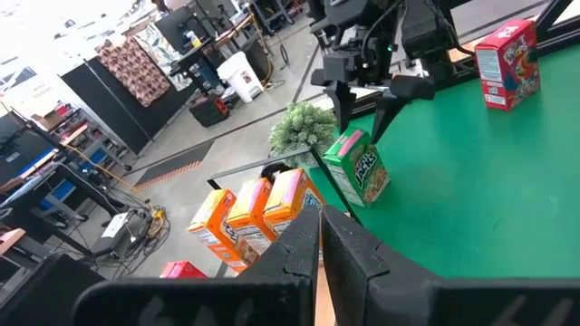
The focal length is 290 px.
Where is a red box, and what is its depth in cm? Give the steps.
Location: (504, 55)
Edges: (504, 25), (512, 107)
Size in pixels = √((512 - 504)² + (107 - 25)²) = 82 px
Real size ≈ 13.0 cm
Distance = focal length · real size / size in pixels = 290 · 13.0 / 82 = 46.0 cm
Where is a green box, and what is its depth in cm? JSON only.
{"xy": [351, 158], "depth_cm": 44.6}
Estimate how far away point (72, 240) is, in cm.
289.2
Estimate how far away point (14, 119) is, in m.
2.777
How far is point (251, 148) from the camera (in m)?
3.034
